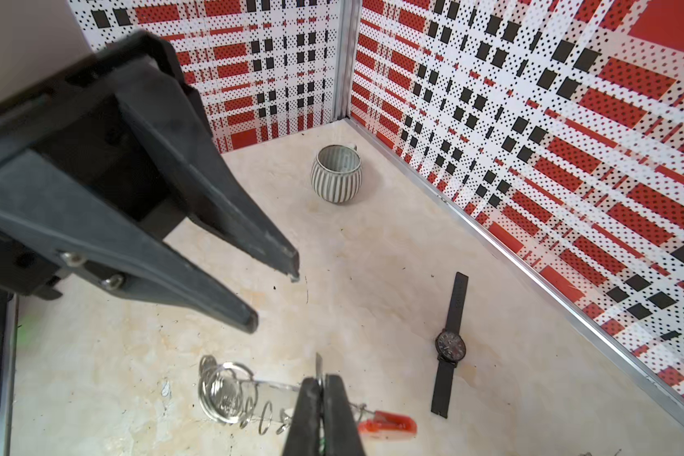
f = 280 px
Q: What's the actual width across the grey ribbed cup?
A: approx. 9.4 cm
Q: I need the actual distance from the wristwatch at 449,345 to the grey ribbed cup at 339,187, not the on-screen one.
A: approx. 30.4 cm
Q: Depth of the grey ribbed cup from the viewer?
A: approx. 52.1 cm
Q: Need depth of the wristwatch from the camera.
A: approx. 39.5 cm
